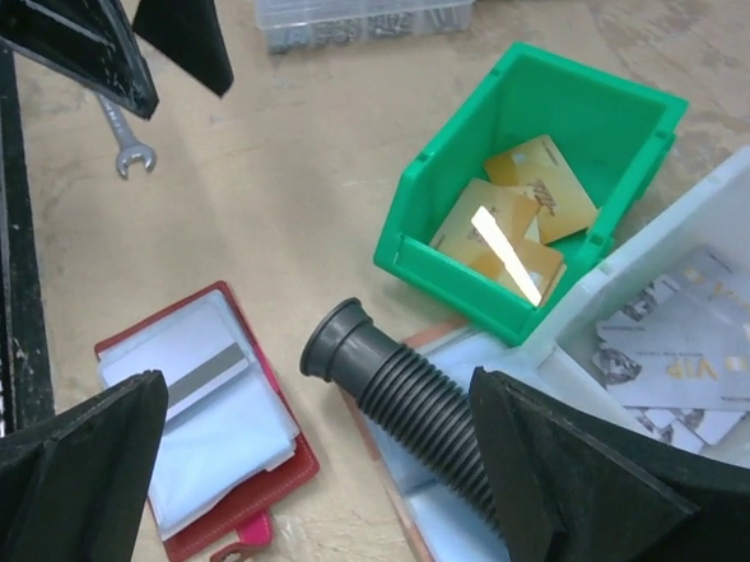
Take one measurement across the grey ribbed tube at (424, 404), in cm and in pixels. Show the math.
True span ≈ 4.3 cm
Endpoints: (396, 440), (447, 377)
Apparent span = √((447 - 396)² + (440 - 377)²) = 81 px
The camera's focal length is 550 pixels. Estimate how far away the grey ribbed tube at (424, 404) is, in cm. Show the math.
Distance = focal length · true span / apparent span = 550 · 4.3 / 81 = 29.2 cm
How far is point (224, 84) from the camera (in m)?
0.35
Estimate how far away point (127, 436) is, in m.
0.12
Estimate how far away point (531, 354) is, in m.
0.32
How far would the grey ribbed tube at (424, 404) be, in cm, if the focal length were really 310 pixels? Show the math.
Distance = focal length · true span / apparent span = 310 · 4.3 / 81 = 16.5 cm
